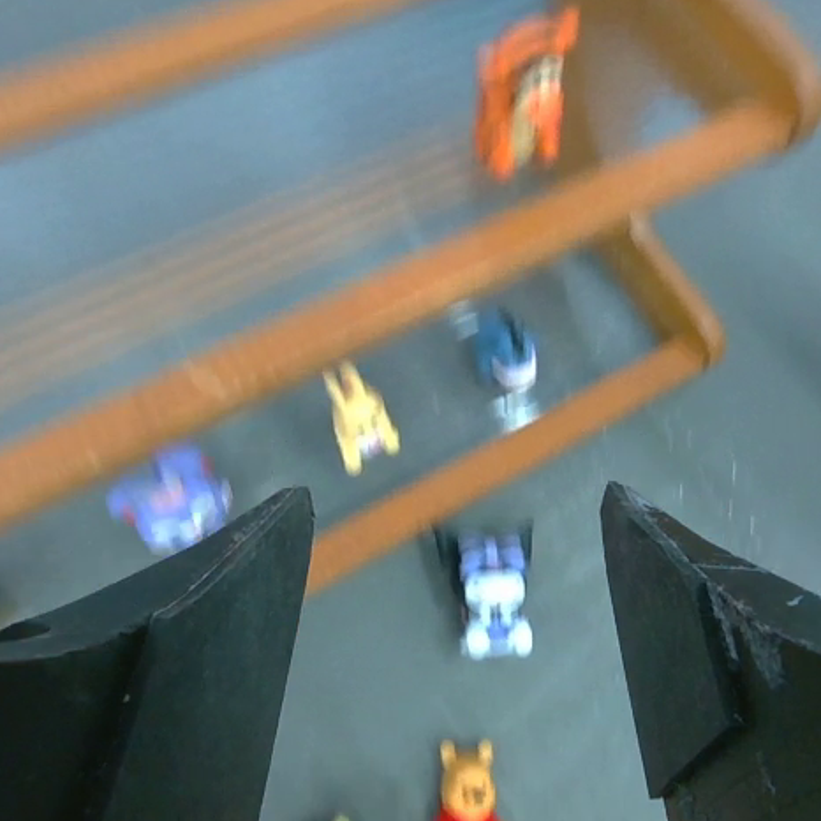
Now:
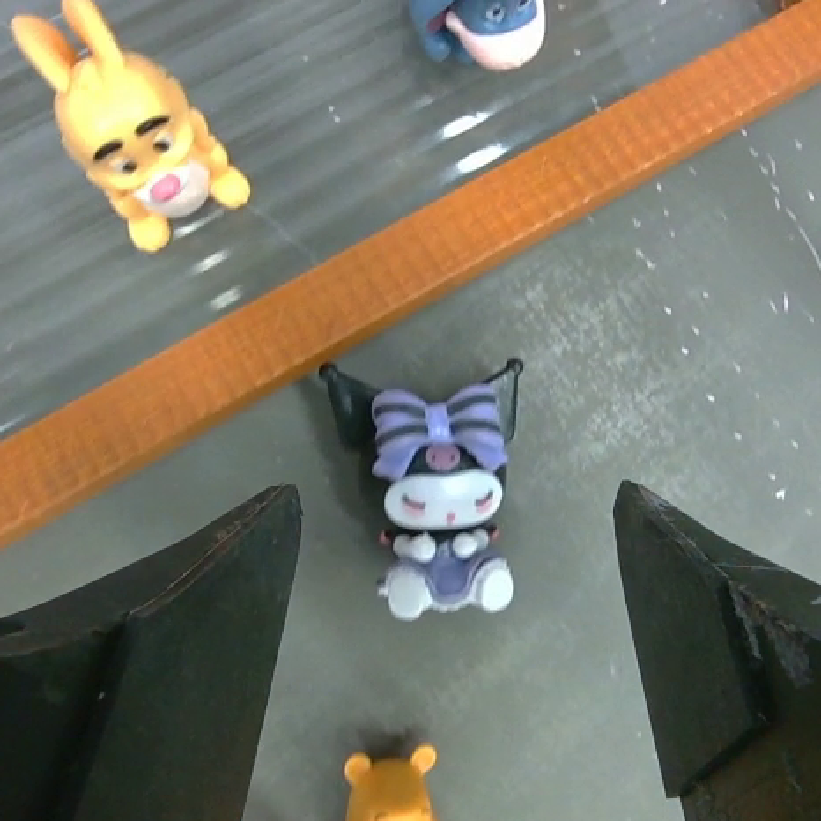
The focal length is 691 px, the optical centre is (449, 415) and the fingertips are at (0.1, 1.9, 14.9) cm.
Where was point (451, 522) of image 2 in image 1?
[499, 600]
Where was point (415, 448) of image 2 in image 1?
[478, 557]
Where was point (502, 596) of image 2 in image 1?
[528, 645]
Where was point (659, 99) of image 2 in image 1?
[598, 398]
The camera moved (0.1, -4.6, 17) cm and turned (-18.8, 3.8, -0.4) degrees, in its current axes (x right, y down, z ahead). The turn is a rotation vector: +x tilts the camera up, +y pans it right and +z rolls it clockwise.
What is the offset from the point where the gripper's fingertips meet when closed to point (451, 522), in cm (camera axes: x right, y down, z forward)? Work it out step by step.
Match in image 1: (499, 600)
Lens distortion: small
Corrected for the turn = (499, 600) rotated by (18.8, -3.8, 0.4) degrees = (451, 369)
Parallax in y = 369 − 522 = -153 px
Pixels from centre = 369 − 415 = -46 px
Depth = (focal length × move down − pixels from centre × move ahead) ÷ parallax = (691 × (-4.6) − (-46) × 17) ÷ (-153) = (-3178.6 − (-782)) ÷ (-153) = -2396.6 ÷ (-153) = 15.7 cm
Right of the camera = (x − centre x) × depth ÷ focal length = (451 − 449) × 15.7 ÷ 691 = 0.0 cm
Down from the camera = (y − centre y) × depth ÷ focal length = (522 − 415) × 15.7 ÷ 691 = 2.4 cm
From the fingertips = (right, down, depth) − fingertips = (0.0, 2.4, 15.7) − (0.1, 1.9, 14.9) = (-0.1, 0.5, 0.8) cm
Between the fingers? yes
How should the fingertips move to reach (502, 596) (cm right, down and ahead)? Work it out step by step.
Match in image 1: (528, 645)
Lens distortion: small
Corrected for the turn = (528, 645) rotated by (18.8, -3.8, 0.4) degrees = (478, 410)
Parallax in y = 410 − 596 = -186 px
Pixels from centre = 410 − 415 = -5 px
Depth = (focal length × move down − pixels from centre × move ahead) ÷ parallax = (691 × (-4.6) − (-5) × 17) ÷ (-186) = (-3178.6 − (-85)) ÷ (-186) = -3093.6 ÷ (-186) = 16.6 cm
Right of the camera = (x − centre x) × depth ÷ focal length = (502 − 449) × 16.6 ÷ 691 = 1.3 cm
Down from the camera = (y − centre y) × depth ÷ focal length = (596 − 415) × 16.6 ÷ 691 = 4.3 cm
From the fingertips = (right, down, depth) − fingertips = (1.3, 4.3, 16.6) − (0.1, 1.9, 14.9) = (1.2, 2.4, 1.7) cm
Between the fingers? no
